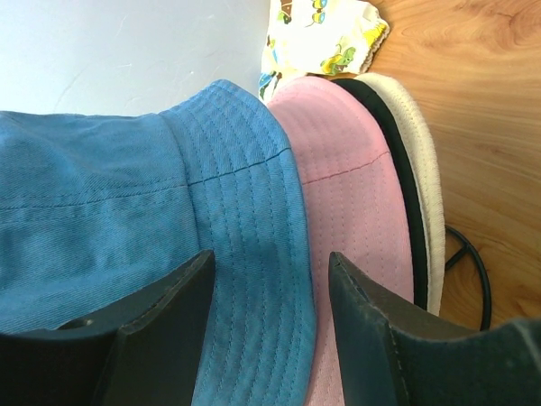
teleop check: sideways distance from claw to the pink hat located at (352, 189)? Right 3.8 centimetres
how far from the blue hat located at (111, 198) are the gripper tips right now Approx. 7.2 centimetres
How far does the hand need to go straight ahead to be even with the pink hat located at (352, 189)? Approx. 3.6 centimetres
